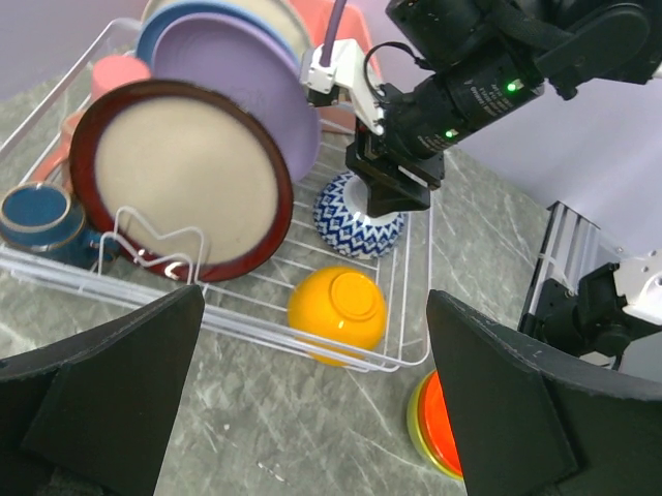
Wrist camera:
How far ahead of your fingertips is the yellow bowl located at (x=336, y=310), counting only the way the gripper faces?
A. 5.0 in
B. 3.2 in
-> A. 5.0 in
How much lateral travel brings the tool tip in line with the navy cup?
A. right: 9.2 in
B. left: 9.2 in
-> B. left: 9.2 in
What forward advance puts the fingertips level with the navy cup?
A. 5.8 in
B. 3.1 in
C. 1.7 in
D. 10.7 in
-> A. 5.8 in
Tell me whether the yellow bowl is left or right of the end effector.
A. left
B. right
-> B. right
